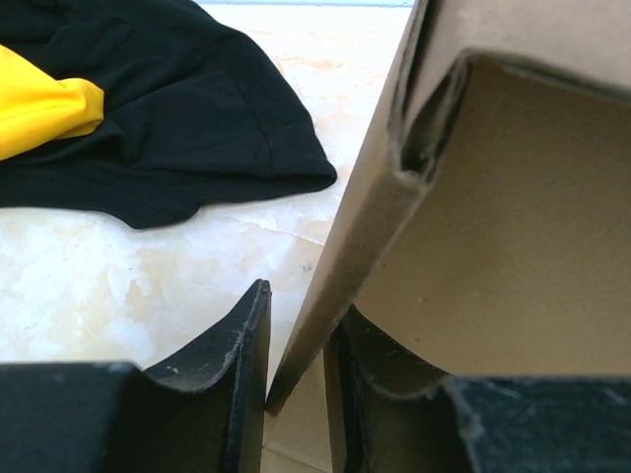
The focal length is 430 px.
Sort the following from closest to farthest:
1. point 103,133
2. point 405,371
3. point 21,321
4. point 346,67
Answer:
1. point 405,371
2. point 21,321
3. point 103,133
4. point 346,67

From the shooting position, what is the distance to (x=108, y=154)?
9.45 inches

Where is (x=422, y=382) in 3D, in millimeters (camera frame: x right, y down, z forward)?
(17, 24, 69)

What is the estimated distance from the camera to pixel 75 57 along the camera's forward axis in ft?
0.85

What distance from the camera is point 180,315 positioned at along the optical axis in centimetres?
20.9

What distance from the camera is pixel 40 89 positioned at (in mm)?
208

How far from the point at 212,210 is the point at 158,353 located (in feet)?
0.28

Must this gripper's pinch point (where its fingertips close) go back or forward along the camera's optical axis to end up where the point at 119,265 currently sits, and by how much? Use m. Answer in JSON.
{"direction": "forward", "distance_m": 0.068}

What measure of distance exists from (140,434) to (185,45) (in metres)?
0.30

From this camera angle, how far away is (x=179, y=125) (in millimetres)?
263

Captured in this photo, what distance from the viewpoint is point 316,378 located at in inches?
6.95

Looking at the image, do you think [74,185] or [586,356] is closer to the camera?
[586,356]

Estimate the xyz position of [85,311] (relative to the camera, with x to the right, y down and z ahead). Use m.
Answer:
(-0.112, 0.037, 0.201)

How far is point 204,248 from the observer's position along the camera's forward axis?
23.1 centimetres

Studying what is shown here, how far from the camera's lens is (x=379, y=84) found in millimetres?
338

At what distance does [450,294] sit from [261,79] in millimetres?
212

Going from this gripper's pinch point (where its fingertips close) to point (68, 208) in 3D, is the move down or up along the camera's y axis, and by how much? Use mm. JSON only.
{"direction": "up", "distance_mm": 35}

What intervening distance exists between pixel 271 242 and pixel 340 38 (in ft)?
0.71

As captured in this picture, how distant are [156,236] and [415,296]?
14.8cm

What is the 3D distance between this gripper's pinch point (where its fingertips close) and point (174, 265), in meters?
0.10

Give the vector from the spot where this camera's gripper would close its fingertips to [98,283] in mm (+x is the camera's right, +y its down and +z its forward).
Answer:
(-103, 4, 61)

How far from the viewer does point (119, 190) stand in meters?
0.23

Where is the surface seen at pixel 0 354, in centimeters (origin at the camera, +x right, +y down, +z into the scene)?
(-14.2, 5.3, 18.4)

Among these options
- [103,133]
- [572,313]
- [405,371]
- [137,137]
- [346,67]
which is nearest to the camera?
[405,371]

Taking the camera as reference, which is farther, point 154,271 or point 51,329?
point 154,271

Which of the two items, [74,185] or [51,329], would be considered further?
[74,185]

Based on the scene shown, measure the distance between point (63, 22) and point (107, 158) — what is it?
0.370 feet
